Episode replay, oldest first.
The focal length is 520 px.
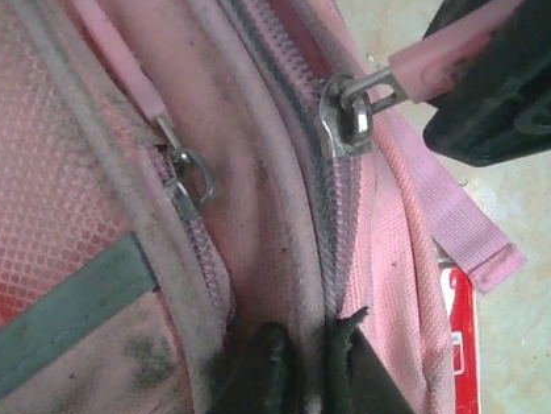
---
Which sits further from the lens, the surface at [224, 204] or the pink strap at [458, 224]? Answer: the pink strap at [458, 224]
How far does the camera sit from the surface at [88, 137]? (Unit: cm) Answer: 10.0 cm
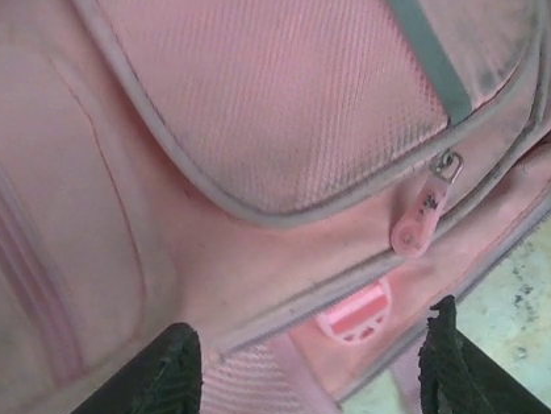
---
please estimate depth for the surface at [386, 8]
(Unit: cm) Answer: 16.6 cm
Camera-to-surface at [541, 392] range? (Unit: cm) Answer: 24.3 cm
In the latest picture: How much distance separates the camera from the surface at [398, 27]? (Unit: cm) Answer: 16.6 cm
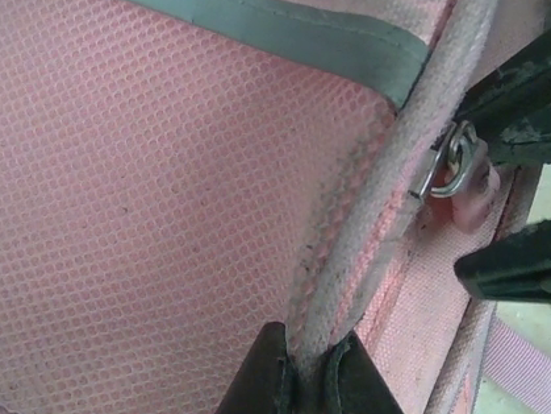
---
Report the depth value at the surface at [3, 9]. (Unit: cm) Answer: 13.0 cm
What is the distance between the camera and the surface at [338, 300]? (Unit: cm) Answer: 8.3 cm
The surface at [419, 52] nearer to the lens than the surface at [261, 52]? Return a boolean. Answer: true
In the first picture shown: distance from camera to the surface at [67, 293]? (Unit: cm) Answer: 10.1 cm
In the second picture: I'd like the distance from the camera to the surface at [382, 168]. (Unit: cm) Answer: 16.3 cm
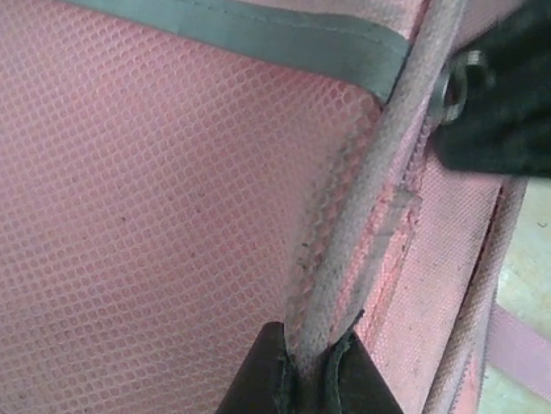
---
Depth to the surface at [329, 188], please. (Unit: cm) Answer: 9.7 cm
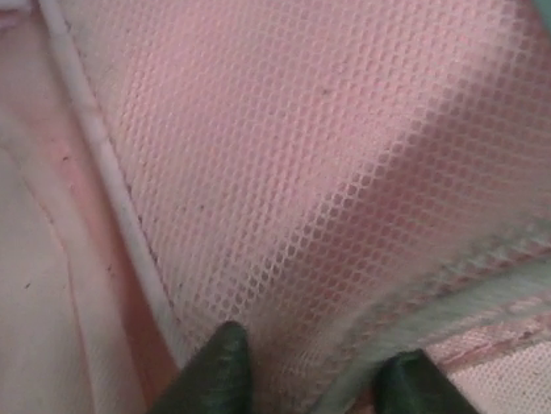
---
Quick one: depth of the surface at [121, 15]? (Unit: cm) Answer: 12.2 cm
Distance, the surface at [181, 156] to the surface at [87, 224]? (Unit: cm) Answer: 3.0 cm
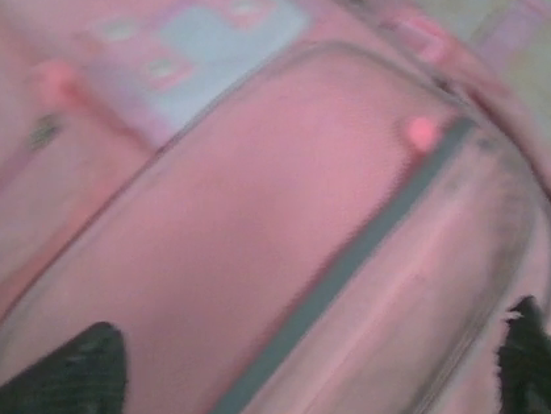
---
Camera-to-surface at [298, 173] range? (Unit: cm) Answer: 21.9 cm
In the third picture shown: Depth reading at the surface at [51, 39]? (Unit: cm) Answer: 12.6 cm
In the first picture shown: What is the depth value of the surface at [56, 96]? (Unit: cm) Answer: 10.3 cm
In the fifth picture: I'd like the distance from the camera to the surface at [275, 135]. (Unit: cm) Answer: 11.2 cm
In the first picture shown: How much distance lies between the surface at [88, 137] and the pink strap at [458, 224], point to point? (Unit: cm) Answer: 17.6 cm
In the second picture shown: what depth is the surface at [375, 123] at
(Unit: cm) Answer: 16.4 cm
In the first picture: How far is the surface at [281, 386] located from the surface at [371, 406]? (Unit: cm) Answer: 1.3 cm
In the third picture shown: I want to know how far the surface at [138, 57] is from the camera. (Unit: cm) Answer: 12.0 cm
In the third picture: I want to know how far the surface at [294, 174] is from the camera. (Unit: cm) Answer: 10.5 cm
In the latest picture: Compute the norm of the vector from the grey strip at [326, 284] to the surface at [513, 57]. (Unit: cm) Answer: 24.5 cm
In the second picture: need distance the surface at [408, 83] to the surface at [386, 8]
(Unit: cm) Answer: 2.6 cm
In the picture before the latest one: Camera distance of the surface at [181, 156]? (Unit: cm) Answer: 11.8 cm
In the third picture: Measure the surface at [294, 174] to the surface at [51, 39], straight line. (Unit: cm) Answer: 7.2 cm
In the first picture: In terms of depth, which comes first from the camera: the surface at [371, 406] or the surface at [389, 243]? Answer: the surface at [371, 406]
